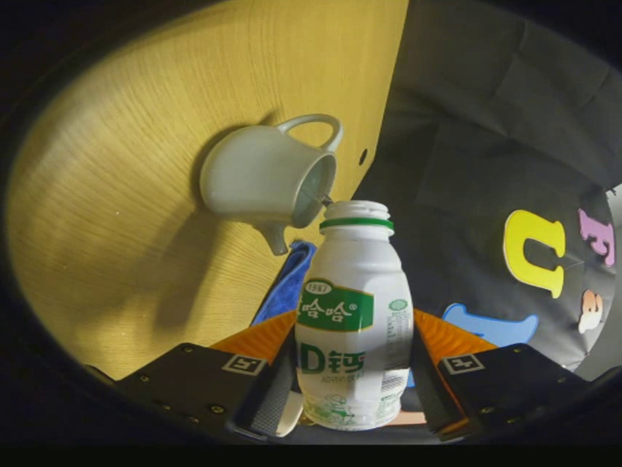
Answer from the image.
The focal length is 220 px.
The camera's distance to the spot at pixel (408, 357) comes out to 8.8 centimeters.
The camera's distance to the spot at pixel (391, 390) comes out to 8.1 centimeters.
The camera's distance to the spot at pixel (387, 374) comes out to 8.2 centimeters.
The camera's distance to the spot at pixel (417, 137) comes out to 60.2 centimeters.
